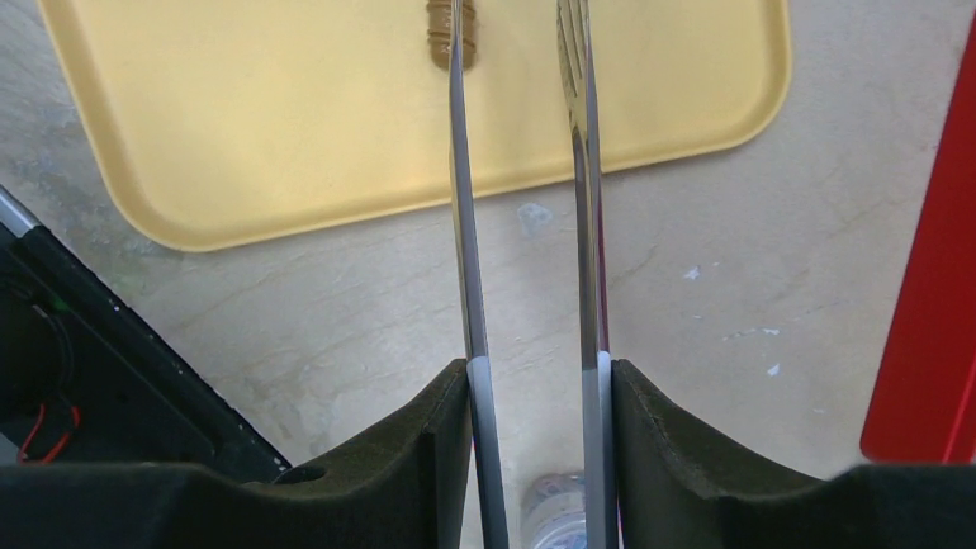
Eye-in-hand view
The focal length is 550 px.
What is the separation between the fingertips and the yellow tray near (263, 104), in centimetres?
about 19.0 cm
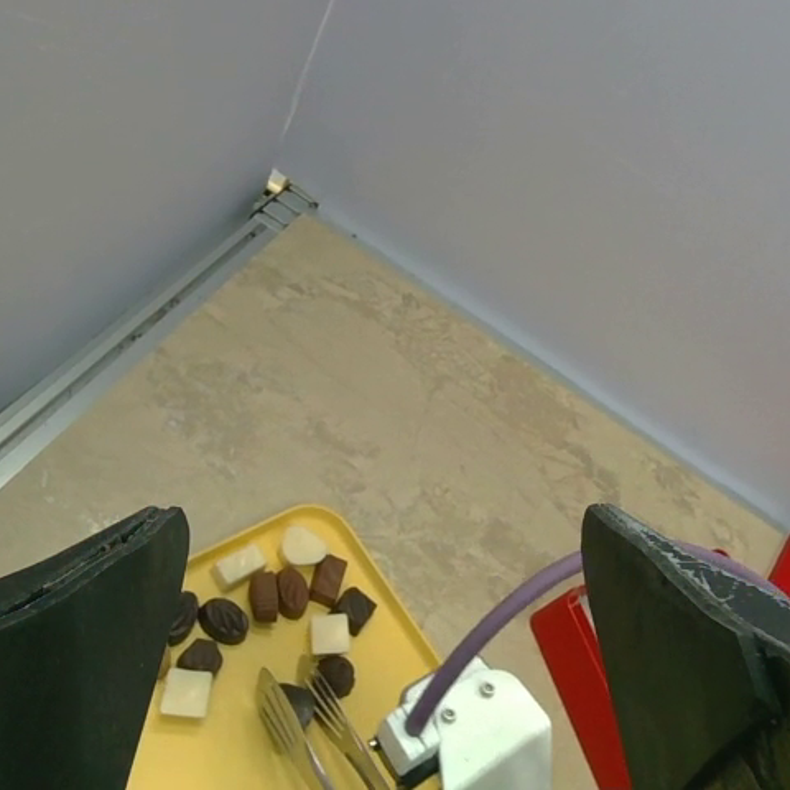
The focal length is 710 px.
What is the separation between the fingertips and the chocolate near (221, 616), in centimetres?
about 35.9 cm
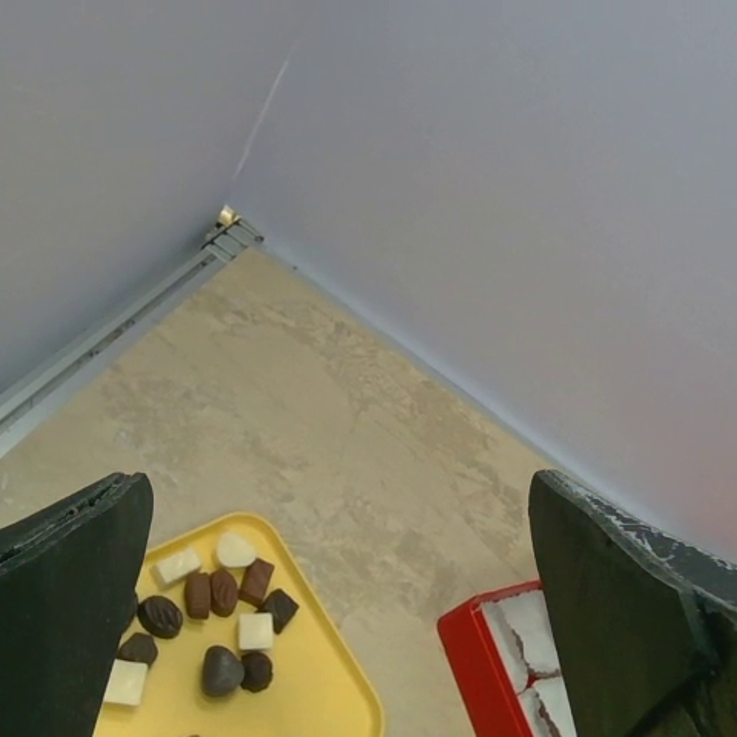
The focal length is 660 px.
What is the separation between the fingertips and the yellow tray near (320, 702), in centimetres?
about 43.3 cm
